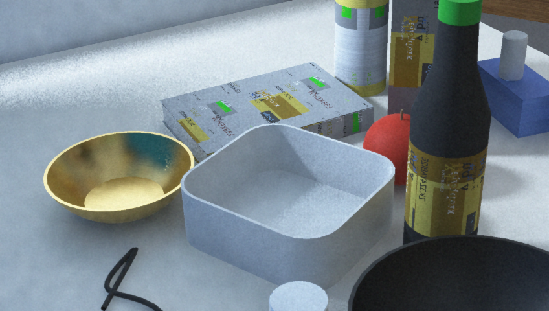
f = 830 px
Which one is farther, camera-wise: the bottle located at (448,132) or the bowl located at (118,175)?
the bowl
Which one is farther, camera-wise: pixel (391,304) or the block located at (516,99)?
the block located at (516,99)
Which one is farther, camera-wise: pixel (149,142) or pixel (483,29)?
pixel (483,29)
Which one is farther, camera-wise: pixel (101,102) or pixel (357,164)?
pixel (101,102)
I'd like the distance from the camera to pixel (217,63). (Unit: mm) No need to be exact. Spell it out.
one thousand forty-one millimetres
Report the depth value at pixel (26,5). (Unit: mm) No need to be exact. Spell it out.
one thousand forty-five millimetres
